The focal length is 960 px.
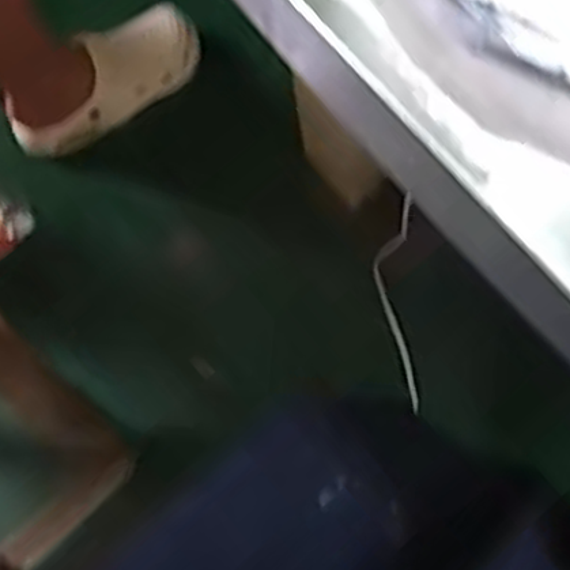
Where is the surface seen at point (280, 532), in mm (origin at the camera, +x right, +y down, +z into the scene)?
(-1, 138, 573)

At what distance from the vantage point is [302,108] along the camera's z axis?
41.70 inches

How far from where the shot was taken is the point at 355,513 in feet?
1.906

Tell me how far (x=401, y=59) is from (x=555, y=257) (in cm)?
13.1

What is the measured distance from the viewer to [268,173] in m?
1.279

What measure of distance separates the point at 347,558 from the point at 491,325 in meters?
0.683

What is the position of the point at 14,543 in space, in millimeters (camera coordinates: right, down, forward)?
(-265, 250, 1023)

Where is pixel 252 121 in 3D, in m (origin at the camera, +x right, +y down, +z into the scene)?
(-0.044, -0.219, 1.282)

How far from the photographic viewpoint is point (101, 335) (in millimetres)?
1258

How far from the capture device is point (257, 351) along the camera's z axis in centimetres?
126.5

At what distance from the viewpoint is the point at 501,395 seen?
122.4 centimetres

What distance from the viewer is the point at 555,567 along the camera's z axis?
0.549 meters

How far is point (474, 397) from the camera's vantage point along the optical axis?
4.008ft

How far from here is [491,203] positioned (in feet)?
1.533

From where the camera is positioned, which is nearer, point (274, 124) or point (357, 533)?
point (357, 533)

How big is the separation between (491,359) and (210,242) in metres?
0.394

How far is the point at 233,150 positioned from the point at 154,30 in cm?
19.2

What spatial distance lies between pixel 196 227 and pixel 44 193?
0.202 m

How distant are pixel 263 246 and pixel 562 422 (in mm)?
434
